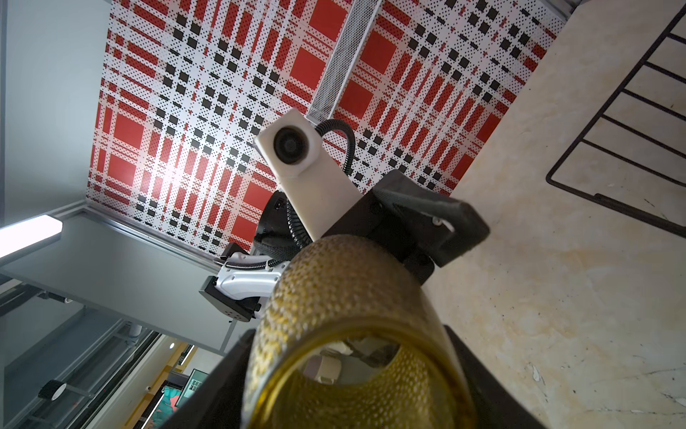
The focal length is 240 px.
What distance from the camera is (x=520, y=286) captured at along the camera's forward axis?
0.37 m

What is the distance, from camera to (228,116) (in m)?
0.65

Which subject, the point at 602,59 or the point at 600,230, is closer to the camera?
the point at 600,230

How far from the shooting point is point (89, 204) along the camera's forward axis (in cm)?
73.1

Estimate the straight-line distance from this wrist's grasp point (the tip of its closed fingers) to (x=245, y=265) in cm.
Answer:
30.7

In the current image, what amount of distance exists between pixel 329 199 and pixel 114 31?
2.651ft

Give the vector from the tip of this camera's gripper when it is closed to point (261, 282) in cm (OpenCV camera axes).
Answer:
(-12.4, 4.9, 25.4)

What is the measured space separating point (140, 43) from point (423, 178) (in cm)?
80.5

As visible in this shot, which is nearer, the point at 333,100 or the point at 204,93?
the point at 333,100

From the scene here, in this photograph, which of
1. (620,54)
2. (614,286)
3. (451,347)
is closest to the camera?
(451,347)

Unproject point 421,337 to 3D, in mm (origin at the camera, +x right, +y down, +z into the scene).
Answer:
(19, 30, 61)

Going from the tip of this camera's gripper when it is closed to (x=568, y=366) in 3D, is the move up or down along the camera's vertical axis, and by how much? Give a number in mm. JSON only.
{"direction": "down", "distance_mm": 119}

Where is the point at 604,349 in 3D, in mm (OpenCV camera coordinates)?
(273, 140, 253)

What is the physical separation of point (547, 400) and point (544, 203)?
0.848 feet

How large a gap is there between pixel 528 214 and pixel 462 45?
1.428 ft

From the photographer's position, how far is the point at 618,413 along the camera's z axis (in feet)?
0.74

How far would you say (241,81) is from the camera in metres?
0.62

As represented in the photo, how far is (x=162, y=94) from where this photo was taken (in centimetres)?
63.1

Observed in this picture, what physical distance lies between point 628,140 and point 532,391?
1.085ft

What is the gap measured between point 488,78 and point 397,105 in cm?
24.1

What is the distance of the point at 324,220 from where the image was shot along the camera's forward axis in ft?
0.50

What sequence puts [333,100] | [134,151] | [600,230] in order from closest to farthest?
[600,230] < [333,100] < [134,151]

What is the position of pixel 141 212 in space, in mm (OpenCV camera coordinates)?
(-640, 10, 743)

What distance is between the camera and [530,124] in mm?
493

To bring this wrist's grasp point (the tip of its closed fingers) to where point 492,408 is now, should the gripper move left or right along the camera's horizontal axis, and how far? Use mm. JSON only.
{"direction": "right", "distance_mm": 35}

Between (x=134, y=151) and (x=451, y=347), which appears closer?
(x=451, y=347)

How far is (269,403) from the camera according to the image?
5.7 cm
